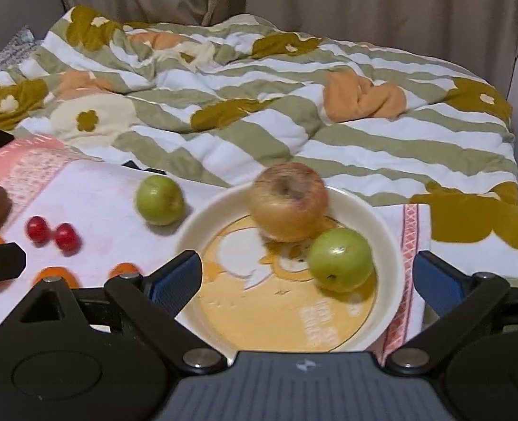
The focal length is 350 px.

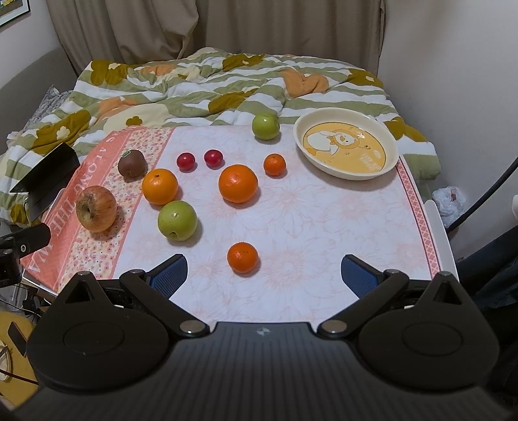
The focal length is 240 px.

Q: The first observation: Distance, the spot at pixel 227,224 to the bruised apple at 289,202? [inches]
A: 3.4
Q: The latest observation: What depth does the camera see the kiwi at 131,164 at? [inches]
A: 15.0
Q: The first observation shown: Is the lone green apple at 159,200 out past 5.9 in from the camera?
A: yep
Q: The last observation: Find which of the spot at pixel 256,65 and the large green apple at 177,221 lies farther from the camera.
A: spot at pixel 256,65
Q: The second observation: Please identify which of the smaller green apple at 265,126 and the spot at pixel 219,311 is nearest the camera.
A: spot at pixel 219,311
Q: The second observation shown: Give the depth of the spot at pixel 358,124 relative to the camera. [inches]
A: 18.4
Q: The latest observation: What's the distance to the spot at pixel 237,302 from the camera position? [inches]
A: 10.7
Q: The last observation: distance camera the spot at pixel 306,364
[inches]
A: 1.7
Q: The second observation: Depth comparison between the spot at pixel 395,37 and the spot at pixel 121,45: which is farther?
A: spot at pixel 121,45
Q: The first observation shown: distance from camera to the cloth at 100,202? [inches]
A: 15.9
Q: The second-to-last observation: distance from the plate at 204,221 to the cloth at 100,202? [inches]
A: 6.2
